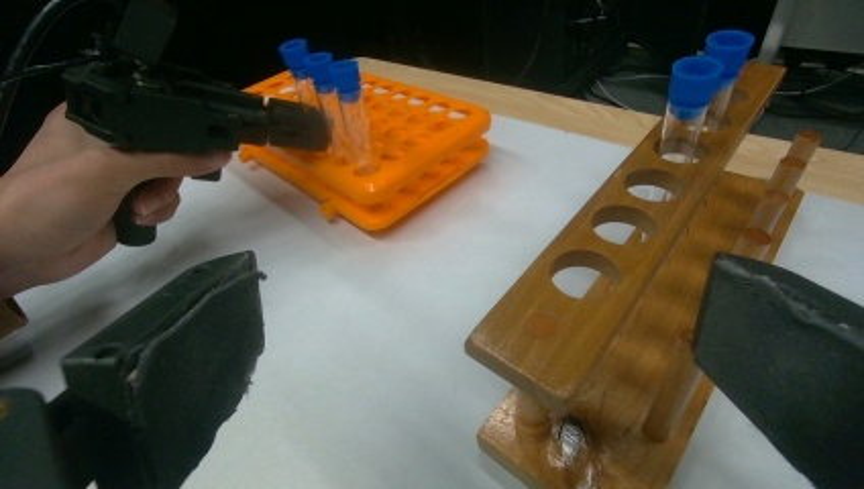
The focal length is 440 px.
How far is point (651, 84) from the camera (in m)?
1.752
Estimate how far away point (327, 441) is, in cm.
20.7
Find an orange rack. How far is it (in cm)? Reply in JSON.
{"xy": [426, 127], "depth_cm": 32.2}
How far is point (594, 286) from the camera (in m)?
0.235
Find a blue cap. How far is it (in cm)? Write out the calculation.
Pixel: (728, 43)
Edge pixels: (729, 31), (729, 80)
Size in the image = 80 - 31 = 49 px
Physical size ≈ 2.0 cm
Depth = focal length * physical size / size in the image = 440 * 2.0 / 49 = 18.0 cm
